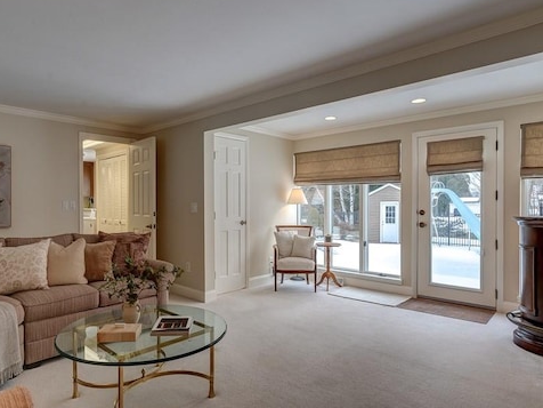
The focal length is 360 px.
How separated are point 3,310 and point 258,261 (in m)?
3.57

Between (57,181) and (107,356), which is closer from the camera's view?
(107,356)

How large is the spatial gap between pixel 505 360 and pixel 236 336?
2.14 metres

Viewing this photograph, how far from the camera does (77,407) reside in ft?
6.51

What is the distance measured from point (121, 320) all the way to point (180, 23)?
6.56ft

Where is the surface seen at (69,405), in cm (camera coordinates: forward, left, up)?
(200, 122, -121)

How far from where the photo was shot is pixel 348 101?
328 cm

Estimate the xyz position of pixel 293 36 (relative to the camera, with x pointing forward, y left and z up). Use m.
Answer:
(2.57, -0.15, 1.18)

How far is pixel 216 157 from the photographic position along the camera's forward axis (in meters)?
4.75

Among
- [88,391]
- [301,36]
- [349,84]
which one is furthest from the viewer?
[349,84]

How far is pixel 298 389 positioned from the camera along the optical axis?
2.34 meters

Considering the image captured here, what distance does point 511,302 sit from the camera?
424cm

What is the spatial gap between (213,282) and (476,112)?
3769mm

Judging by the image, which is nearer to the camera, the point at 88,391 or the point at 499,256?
the point at 88,391

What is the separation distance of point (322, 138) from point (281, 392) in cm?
423

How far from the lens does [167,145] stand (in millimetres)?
4960

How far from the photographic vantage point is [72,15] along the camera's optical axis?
6.98ft

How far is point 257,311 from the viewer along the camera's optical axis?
159 inches

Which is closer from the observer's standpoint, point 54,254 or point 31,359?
point 31,359

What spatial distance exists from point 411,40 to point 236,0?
1355 millimetres

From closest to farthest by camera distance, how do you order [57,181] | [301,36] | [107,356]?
[107,356] → [301,36] → [57,181]

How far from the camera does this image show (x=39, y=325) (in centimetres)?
249

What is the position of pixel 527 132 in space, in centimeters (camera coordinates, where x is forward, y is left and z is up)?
(418, -273, 77)
